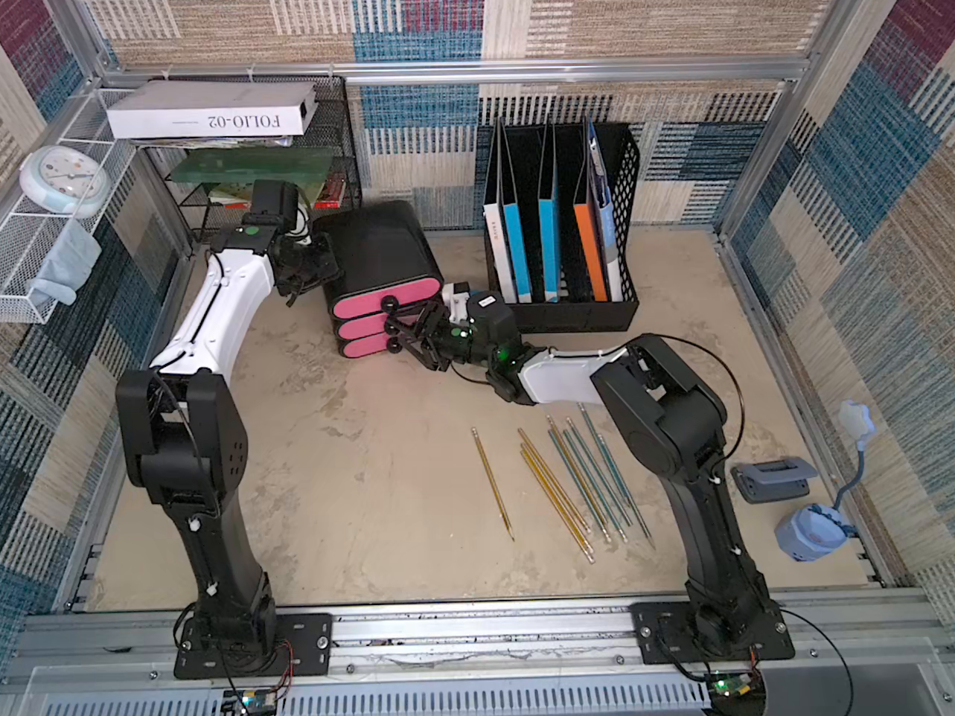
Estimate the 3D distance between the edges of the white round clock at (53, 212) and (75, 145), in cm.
10.0
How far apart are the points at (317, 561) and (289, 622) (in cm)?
8.3
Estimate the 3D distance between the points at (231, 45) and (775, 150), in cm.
101.0
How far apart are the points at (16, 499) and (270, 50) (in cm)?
76.4
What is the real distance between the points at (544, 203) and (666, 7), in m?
0.380
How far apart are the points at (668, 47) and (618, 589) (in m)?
0.856
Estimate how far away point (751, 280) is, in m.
1.195
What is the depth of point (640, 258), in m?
1.209
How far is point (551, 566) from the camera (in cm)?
81.1
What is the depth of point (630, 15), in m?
0.904
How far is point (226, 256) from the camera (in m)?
0.636
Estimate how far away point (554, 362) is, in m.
0.721
